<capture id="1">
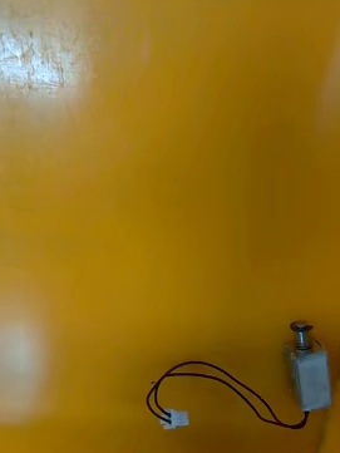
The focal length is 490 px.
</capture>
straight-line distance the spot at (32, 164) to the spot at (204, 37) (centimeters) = 5.8
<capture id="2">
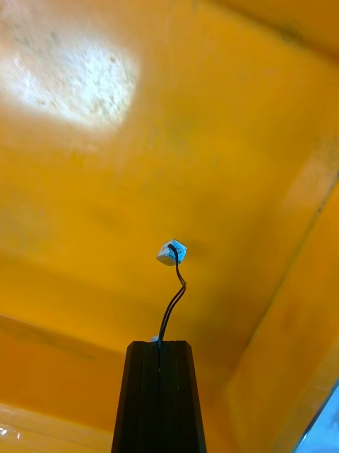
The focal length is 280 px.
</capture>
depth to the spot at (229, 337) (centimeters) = 23.4
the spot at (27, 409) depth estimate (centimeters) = 17.0
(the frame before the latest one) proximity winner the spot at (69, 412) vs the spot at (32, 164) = spot at (32, 164)
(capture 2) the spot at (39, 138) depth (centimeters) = 19.1
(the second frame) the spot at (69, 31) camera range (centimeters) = 17.5
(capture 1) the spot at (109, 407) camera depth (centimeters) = 16.3
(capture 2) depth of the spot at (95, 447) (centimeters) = 17.6
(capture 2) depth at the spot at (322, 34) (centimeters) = 18.0
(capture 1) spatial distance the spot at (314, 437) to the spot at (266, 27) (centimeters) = 13.7
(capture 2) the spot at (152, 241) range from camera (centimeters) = 21.2
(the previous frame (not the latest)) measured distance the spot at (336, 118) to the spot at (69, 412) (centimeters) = 12.5
